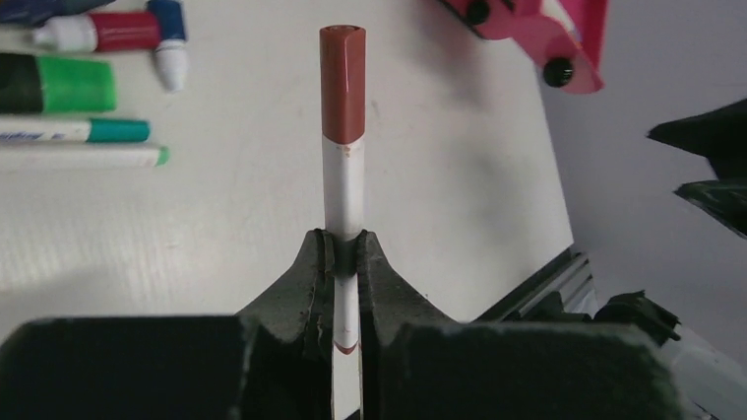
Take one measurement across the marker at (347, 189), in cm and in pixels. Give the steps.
Real size ≈ 1.2 cm
Edges: (324, 189), (363, 189)
Size in pixels = 363 - 324 = 39 px
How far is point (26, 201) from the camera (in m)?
0.191
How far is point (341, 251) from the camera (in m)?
0.117
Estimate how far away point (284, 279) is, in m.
0.097
